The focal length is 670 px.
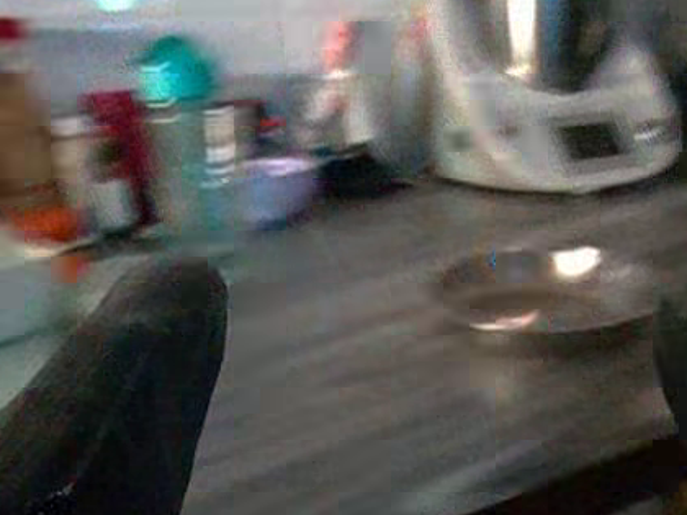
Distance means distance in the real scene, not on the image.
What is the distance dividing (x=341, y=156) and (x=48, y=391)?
0.808m

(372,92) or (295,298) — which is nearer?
(295,298)

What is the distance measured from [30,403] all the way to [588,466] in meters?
0.311

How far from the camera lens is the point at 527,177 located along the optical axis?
0.746 m

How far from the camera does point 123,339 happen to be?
7.5 cm

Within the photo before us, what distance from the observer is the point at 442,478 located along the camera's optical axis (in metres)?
0.310

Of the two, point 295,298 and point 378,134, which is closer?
point 295,298

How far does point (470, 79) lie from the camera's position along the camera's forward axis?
30.84 inches

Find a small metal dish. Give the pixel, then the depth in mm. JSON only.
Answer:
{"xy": [547, 293], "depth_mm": 474}

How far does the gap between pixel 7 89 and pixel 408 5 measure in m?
0.544

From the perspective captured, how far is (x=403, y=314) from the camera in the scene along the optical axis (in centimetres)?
48.5

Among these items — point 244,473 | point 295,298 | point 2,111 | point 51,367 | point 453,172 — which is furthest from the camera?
point 453,172

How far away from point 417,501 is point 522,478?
0.054 m

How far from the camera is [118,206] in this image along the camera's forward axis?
0.757 meters

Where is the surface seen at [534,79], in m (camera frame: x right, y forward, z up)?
(0.236, 0.800, 0.220)

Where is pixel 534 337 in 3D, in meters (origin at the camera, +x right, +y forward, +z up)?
(0.115, 0.391, -0.049)

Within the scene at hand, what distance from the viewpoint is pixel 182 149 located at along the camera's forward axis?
0.546 m

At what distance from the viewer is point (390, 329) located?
0.466 meters
